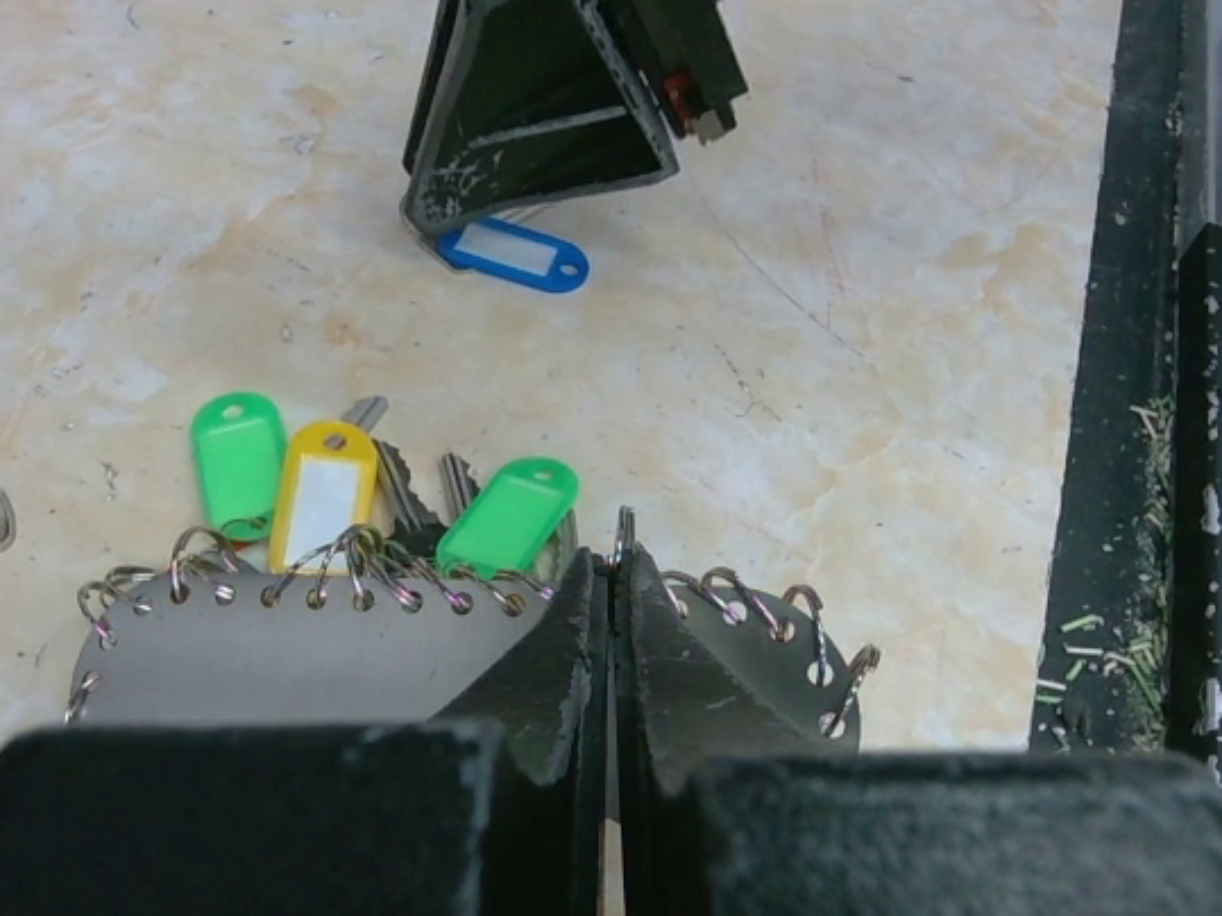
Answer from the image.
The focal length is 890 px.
A tight bounding box around the green tag @ 524,499 must grow to also include the yellow tag @ 329,477. Which side edge has to be pushed outward, the right or left one?
Answer: left
Was the camera aimed too far right to have the yellow tag @ 329,477 centred?
Answer: yes
If a loop walks image rows from top to bottom, which of the green tag @ 524,499 or the blue tag @ 495,246 does it hit first?
Answer: the blue tag
